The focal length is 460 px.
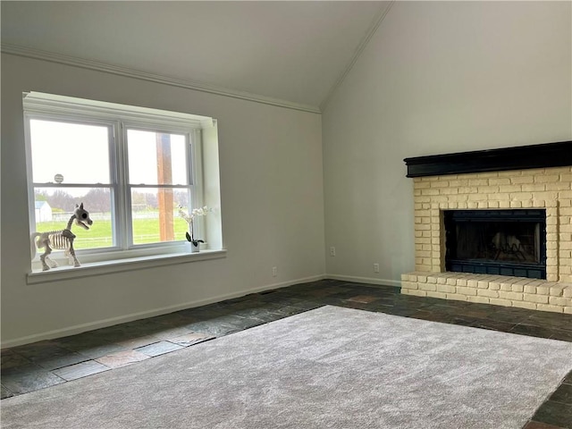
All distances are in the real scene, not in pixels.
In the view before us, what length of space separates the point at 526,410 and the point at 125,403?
2.12 meters

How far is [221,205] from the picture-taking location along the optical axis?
5.29m

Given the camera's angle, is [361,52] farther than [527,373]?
Yes

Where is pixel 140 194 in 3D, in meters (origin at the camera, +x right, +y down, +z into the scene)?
(-1.55, -0.21, 4.91)

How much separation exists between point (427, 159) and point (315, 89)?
1840 millimetres

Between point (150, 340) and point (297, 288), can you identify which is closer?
point (150, 340)

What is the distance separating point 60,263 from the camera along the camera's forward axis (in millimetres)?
4254

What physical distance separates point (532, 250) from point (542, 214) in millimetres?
439

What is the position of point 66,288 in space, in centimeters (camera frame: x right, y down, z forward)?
(-191, 64, 402)

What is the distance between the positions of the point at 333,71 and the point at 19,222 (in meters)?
4.09

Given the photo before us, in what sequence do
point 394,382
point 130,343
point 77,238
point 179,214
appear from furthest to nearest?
point 179,214, point 77,238, point 130,343, point 394,382

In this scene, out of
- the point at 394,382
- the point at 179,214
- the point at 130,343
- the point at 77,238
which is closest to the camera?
the point at 394,382

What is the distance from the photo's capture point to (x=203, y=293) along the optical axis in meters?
5.08

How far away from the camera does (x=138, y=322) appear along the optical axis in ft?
14.4

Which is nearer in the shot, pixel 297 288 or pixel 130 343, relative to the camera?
pixel 130 343

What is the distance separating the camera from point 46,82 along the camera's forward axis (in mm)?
3924

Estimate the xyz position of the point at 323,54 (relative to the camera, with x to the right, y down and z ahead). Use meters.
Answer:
(0.47, -1.98, 5.68)

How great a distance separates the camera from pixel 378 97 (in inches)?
230

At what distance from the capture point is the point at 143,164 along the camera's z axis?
495 centimetres

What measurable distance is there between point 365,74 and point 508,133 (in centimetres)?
196

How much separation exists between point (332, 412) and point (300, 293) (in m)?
3.13

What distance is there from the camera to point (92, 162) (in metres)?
4.52

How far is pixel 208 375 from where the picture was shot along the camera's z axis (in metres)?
2.94
